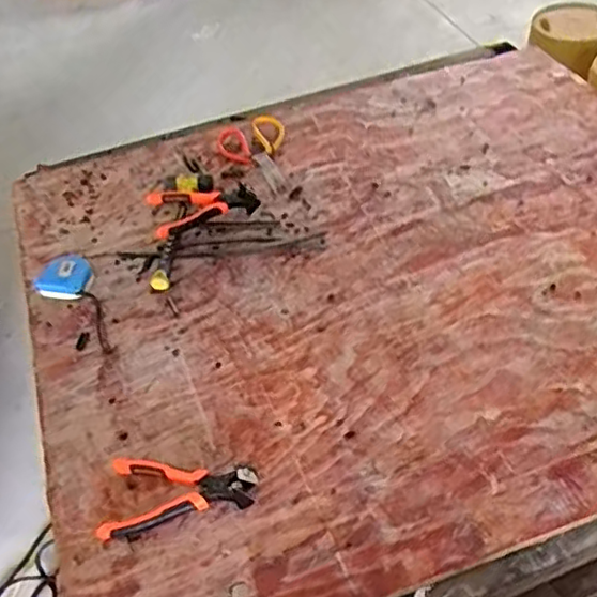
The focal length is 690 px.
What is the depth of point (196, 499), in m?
0.74
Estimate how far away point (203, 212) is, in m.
1.09
